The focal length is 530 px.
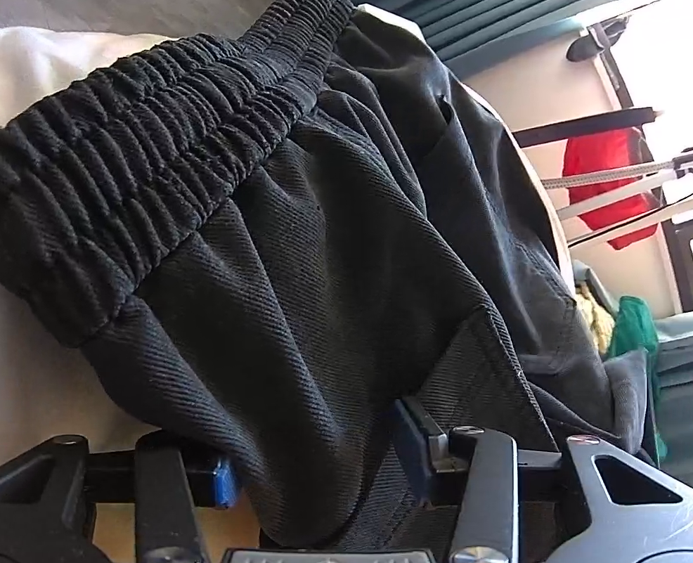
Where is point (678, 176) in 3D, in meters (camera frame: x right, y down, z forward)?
(0.840, -0.264, 1.109)

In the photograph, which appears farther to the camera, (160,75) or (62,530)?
(160,75)

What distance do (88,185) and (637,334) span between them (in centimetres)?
170.3

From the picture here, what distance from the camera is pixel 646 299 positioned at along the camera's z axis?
1.677 metres

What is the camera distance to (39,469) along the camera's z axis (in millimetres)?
81

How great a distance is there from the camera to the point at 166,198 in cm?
13.0

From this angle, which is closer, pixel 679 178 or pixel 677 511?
pixel 677 511

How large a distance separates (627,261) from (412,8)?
118.9 cm

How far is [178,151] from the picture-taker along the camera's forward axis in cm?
13.5

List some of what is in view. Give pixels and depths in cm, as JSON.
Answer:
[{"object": "ribbed elastic waistband", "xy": [155, 166], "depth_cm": 12.8}]

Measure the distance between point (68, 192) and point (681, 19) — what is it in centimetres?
209.5

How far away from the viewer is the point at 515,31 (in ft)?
5.068

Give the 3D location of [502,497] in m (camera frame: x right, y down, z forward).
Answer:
(0.026, 0.035, 0.078)

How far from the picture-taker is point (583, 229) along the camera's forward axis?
1.326 meters

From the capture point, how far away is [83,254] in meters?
0.109

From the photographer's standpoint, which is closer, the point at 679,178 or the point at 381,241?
the point at 381,241

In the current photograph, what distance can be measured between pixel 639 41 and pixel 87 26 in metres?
1.781

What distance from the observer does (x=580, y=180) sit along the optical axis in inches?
45.79
